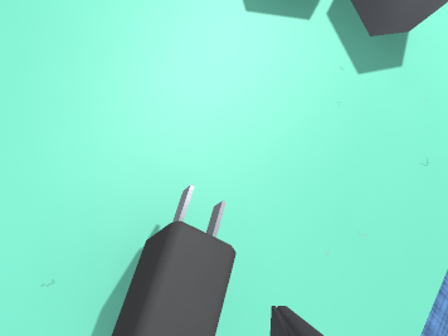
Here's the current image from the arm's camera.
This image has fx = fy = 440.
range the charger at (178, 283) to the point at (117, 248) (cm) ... 3.3
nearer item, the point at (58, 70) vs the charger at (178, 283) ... charger at (178, 283)
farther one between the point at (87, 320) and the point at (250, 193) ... point at (250, 193)
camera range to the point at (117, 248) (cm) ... 14.4
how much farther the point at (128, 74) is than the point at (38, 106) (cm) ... 2.5
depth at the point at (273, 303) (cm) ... 16.6
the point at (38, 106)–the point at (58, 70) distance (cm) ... 1.8
